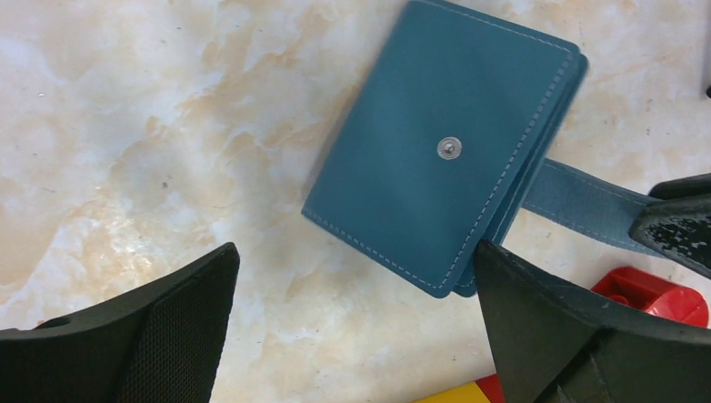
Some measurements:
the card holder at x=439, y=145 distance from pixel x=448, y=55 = 36 mm
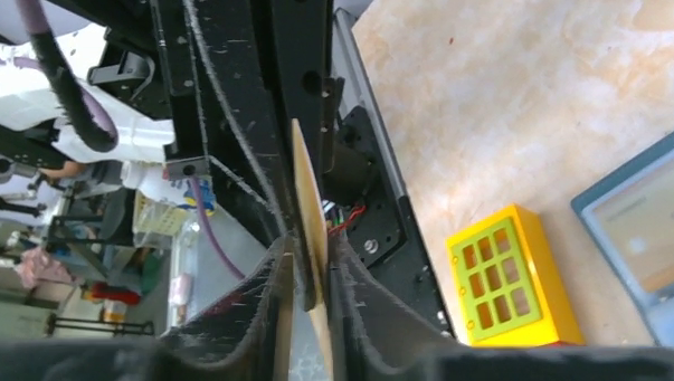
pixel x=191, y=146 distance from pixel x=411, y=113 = 335 mm
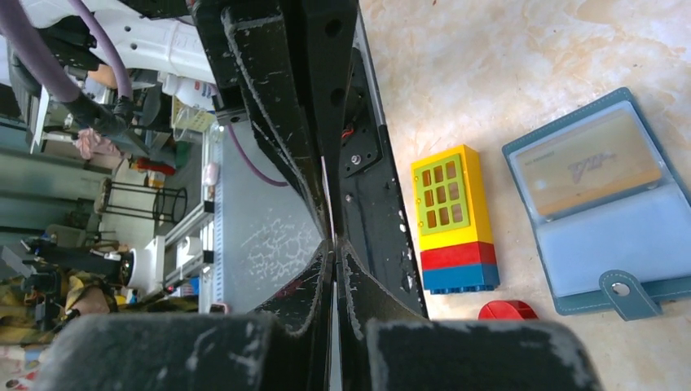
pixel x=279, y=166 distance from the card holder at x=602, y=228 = 243 mm
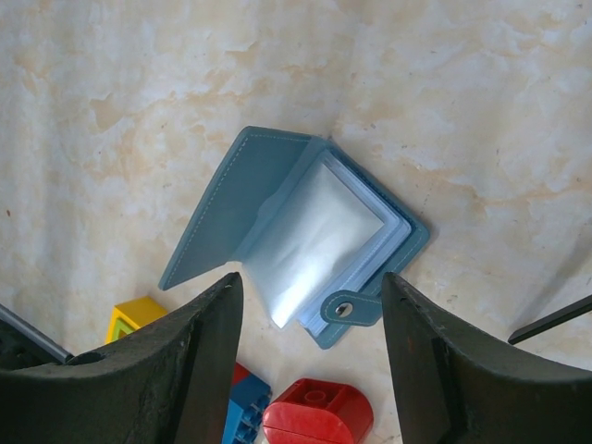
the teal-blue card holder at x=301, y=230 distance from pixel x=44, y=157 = 298 mm
